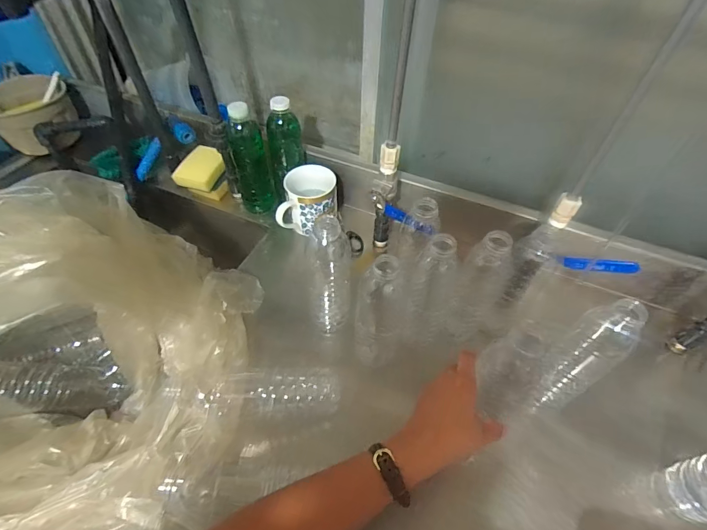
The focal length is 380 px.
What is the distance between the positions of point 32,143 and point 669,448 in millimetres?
1276

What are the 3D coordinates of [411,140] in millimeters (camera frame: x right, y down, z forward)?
(104, -222, 681)

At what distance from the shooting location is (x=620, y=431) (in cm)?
51.6

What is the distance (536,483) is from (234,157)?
0.656 meters

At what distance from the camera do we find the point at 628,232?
0.599 metres

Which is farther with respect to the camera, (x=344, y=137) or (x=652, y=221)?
(x=344, y=137)

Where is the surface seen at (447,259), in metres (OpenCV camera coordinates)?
(0.109, -0.006, 0.443)

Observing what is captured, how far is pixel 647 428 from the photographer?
1.671 feet

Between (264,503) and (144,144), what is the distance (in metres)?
0.760

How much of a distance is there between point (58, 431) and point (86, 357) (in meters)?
0.190

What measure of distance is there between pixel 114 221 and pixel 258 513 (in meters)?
0.419

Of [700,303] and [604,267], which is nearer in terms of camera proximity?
[604,267]

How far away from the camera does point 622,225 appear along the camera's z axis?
0.601 meters

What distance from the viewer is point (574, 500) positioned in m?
0.461

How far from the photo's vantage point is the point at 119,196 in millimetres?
558

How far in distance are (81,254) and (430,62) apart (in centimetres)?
55.9

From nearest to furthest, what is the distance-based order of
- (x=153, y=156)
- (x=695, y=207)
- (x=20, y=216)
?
(x=20, y=216) < (x=695, y=207) < (x=153, y=156)

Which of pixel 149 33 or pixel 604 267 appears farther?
pixel 149 33

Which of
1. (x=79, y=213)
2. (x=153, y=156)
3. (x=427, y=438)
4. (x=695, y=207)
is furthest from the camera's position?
(x=153, y=156)

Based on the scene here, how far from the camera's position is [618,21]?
57.9 cm

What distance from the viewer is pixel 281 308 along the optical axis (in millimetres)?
788

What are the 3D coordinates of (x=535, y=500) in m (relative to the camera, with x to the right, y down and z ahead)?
(0.222, 0.287, 0.460)

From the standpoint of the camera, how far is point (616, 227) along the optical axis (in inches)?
23.86
